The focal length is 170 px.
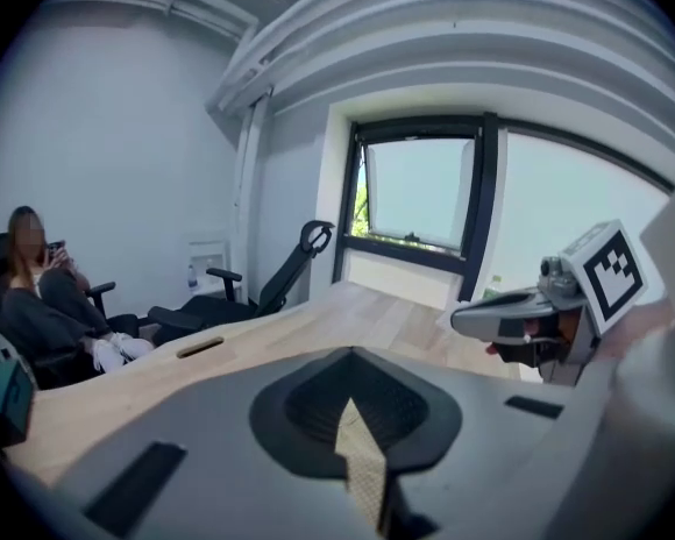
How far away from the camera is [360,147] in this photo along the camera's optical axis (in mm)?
1109

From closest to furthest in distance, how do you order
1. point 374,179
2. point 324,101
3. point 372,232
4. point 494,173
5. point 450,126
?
point 494,173, point 450,126, point 324,101, point 374,179, point 372,232

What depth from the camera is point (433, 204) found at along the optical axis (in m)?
1.092

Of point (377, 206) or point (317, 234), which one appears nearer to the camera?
point (317, 234)

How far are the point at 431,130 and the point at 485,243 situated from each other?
2.392 ft

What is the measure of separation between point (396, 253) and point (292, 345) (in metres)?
0.874

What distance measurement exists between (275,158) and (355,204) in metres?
0.773

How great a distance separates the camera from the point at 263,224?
1.460 m

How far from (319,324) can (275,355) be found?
0.169 metres

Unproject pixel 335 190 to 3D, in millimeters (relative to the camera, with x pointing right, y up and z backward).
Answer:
(-15, 543, -1123)

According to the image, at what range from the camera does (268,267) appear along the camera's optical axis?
1.499m

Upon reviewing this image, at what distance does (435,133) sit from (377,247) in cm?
81.1

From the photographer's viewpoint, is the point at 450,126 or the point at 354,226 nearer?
the point at 450,126

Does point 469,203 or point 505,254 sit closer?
point 505,254

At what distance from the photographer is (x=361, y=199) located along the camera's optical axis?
1.341 m

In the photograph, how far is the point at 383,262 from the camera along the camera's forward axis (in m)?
1.172

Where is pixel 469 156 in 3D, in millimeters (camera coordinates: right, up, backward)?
(802, 693, -783)

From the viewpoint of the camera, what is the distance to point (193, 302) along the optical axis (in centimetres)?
94.7

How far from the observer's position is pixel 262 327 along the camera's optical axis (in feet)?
1.473

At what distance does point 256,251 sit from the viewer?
160.2 cm

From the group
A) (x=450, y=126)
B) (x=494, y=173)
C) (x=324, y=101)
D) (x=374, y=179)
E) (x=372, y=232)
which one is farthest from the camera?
(x=372, y=232)

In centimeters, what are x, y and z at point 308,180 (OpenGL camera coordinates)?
(-18.9, 57.4, -104.8)

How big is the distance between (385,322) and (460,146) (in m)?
1.152
